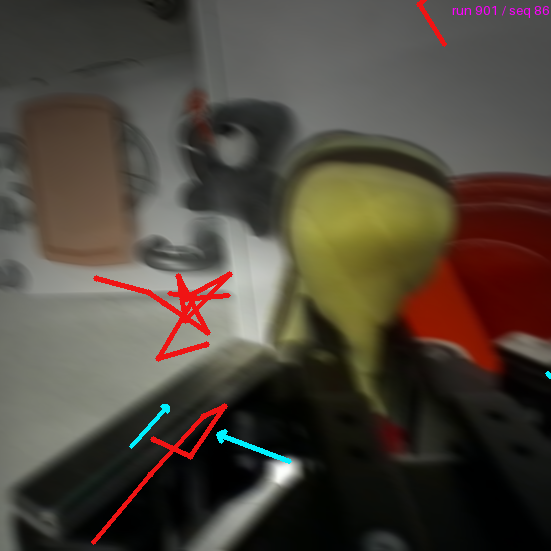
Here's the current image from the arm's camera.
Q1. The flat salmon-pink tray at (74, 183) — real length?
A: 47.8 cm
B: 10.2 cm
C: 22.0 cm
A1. C

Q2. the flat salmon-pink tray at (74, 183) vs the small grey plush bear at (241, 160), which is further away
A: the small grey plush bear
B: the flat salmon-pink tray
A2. B

